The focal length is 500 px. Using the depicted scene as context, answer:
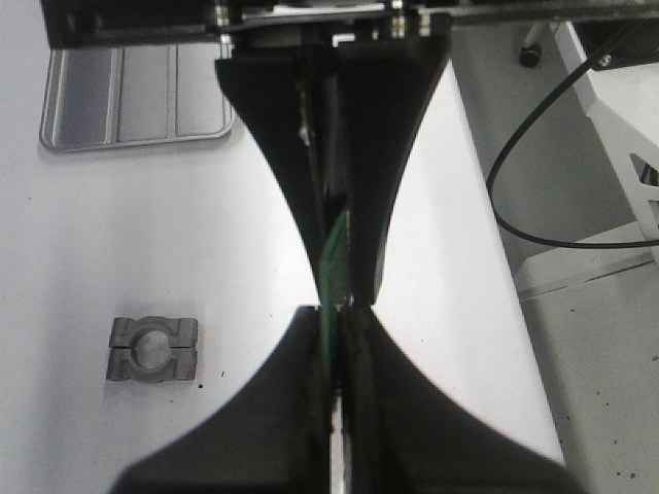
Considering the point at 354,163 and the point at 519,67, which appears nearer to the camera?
the point at 354,163

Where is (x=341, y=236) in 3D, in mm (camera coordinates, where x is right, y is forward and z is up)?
(3, 125, -3)

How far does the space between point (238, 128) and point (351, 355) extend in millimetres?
323

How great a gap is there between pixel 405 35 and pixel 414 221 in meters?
0.262

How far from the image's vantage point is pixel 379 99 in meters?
0.110

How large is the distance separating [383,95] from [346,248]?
0.040 m

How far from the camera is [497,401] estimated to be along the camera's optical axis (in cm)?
31.0

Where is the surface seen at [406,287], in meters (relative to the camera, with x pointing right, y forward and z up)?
(0.051, 0.339, -0.043)

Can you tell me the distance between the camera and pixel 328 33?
0.354 feet

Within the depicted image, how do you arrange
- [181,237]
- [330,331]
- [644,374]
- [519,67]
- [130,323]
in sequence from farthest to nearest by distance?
[519,67]
[644,374]
[181,237]
[130,323]
[330,331]

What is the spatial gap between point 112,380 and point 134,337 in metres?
0.027

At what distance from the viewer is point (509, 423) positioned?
0.305 m

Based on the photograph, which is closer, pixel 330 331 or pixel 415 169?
pixel 330 331

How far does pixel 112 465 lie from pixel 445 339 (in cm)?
21.4

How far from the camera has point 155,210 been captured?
1.194 feet

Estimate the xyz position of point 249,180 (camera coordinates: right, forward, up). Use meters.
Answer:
(-0.060, 0.373, 0.032)

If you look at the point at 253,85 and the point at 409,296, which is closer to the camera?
the point at 253,85

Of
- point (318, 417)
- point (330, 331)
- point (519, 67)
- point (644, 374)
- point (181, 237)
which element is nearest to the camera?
point (318, 417)

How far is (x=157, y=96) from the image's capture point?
0.399 meters

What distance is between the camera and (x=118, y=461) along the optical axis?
299 millimetres

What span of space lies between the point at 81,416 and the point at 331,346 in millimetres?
272

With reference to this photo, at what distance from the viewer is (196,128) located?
38.7cm

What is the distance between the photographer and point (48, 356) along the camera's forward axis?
0.323 meters
